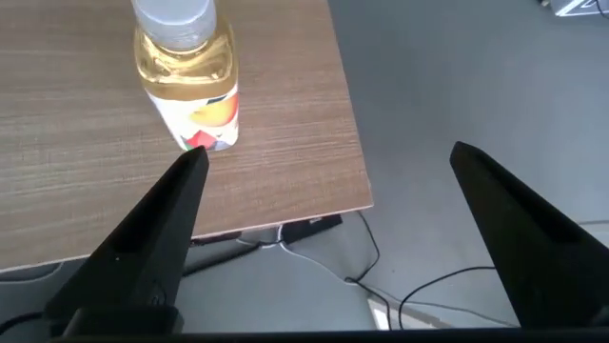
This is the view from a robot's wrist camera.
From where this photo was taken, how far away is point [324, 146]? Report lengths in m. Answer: 0.36 meters
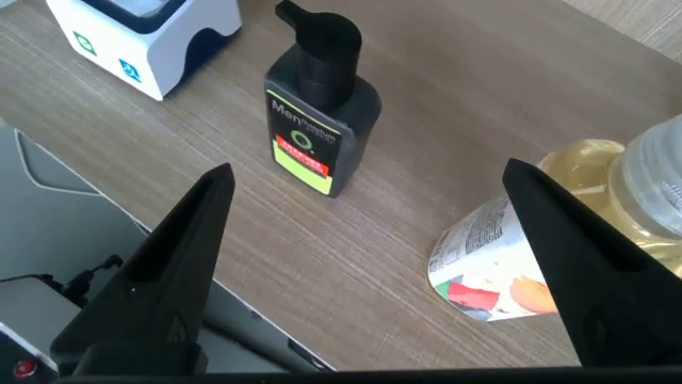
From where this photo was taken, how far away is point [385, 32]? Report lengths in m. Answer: 0.35 meters
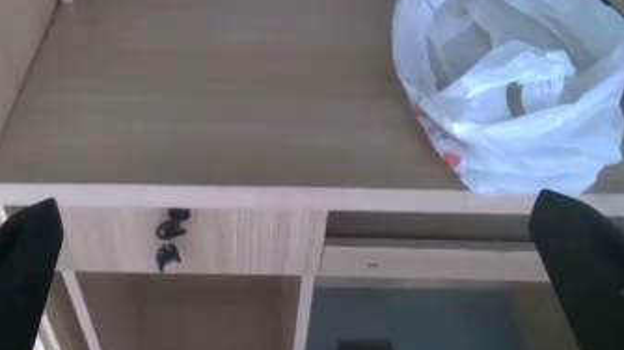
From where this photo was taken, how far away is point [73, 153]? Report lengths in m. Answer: 0.54 meters
